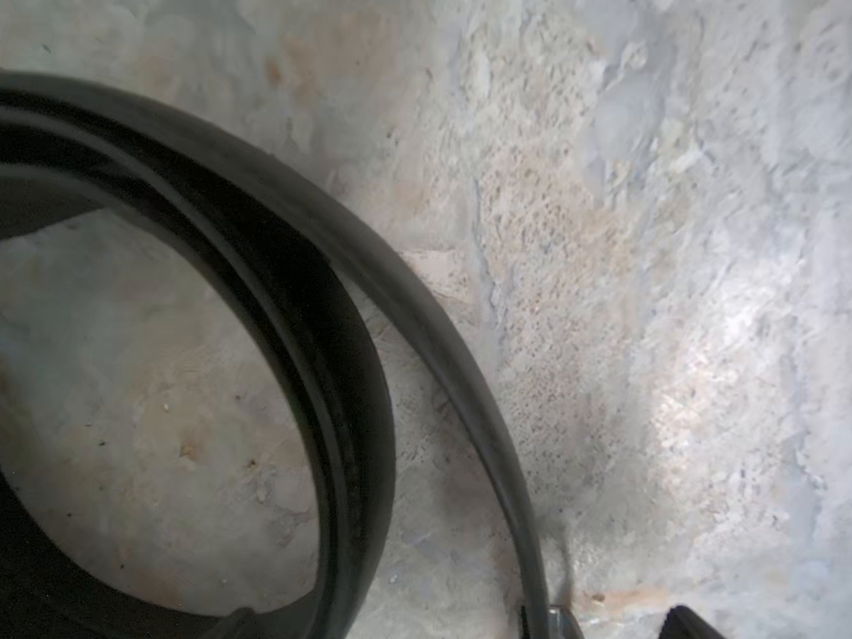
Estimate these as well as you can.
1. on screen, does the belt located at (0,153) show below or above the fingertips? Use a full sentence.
The belt located at (0,153) appears above the fingertips in the photo.
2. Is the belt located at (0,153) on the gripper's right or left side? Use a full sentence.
To grasp the belt located at (0,153), the jaws have to slide left.
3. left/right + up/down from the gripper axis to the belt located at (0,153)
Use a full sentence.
To center the belt located at (0,153) on the tool axis, the gripper moves 0.091 m to the left and 0.086 m up.
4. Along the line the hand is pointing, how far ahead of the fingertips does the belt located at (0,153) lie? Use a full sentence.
Along the tool axis, the belt located at (0,153) sits beyond the tool tip by 0.031 m.
